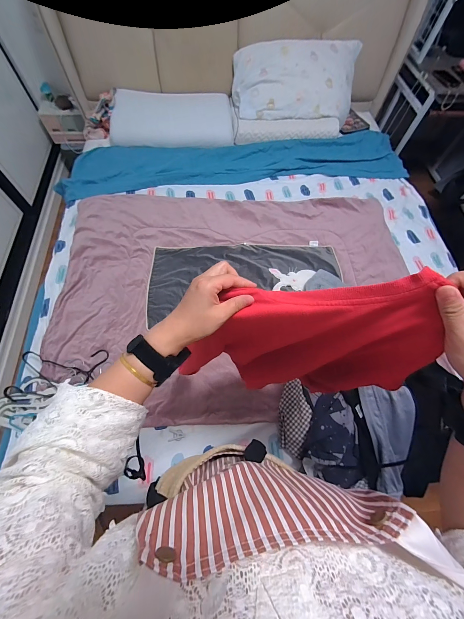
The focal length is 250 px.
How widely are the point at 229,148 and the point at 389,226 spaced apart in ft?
2.826

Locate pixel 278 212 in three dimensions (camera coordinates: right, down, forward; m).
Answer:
(0.215, -0.447, 1.146)

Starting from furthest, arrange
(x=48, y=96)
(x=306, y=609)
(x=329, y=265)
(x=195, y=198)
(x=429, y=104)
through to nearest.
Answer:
(x=48, y=96) > (x=429, y=104) > (x=195, y=198) > (x=329, y=265) > (x=306, y=609)

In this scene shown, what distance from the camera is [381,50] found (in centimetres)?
134.6

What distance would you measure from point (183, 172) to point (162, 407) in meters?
1.042

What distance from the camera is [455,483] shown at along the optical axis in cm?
28.2

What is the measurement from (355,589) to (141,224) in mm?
1187

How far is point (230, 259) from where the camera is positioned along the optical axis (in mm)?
1030

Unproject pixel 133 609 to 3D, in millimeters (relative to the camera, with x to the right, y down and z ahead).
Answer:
(-57, 174, 144)

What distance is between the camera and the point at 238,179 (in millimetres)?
1258

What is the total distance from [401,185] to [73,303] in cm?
159.8

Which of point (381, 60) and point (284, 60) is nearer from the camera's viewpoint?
point (284, 60)

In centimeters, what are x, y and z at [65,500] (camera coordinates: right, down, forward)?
(-15.5, 17.9, 23.3)

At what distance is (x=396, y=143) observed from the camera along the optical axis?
1552mm

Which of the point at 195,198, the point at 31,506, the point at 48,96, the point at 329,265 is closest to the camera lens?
the point at 31,506

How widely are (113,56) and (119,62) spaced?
3.1 cm

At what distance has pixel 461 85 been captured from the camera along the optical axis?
1.255 metres

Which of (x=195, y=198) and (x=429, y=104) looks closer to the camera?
(x=195, y=198)

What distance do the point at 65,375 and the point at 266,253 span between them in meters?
0.854

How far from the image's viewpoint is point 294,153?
1306mm

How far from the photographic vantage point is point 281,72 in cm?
122.4

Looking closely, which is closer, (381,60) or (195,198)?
(195,198)

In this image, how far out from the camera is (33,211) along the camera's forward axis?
1.516 meters
